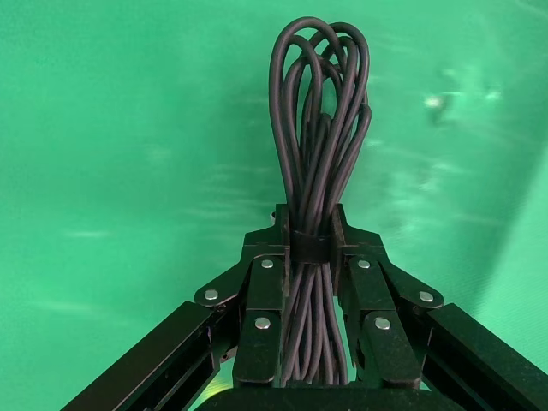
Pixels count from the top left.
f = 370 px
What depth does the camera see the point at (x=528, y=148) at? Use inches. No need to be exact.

I'd say 7 inches.

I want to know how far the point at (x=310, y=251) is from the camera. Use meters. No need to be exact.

I'd say 0.15 meters.

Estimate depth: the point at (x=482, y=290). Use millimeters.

Roughly 186 millimeters.

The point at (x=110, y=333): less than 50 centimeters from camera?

yes

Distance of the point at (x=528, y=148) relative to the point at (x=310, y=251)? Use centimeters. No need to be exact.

approx 12 centimeters

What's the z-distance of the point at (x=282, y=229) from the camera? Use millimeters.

That's 146 millimeters.

